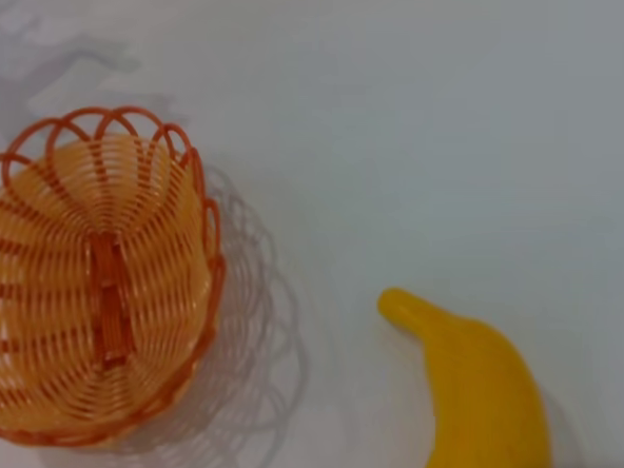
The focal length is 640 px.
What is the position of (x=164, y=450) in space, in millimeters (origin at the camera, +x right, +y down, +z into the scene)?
(-56, 83, 245)

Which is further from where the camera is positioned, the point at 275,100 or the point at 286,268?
the point at 275,100

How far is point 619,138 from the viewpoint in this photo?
11.82 inches

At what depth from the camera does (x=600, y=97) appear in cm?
32.0

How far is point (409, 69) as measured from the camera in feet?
1.200

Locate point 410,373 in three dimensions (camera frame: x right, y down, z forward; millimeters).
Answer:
(38, 53, 245)

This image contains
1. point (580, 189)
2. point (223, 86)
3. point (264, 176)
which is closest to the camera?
point (580, 189)

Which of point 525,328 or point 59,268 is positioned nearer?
point 525,328

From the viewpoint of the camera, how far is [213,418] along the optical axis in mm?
250

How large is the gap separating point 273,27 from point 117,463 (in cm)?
29.0

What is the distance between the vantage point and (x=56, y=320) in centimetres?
28.7

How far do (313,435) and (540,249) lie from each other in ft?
0.399

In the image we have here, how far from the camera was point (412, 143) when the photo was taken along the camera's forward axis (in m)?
0.326

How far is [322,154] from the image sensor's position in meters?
0.335

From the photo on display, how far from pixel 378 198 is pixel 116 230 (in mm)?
133

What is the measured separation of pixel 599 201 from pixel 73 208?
0.828ft

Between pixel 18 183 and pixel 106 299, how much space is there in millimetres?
81

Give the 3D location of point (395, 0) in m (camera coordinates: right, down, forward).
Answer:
(0.054, -0.151, 0.415)

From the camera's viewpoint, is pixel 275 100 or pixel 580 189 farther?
pixel 275 100

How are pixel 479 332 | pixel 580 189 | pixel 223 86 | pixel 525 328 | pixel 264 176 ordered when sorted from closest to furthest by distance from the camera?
pixel 479 332 → pixel 525 328 → pixel 580 189 → pixel 264 176 → pixel 223 86

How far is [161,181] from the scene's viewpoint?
321 millimetres

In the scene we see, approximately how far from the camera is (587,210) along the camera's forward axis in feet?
0.910
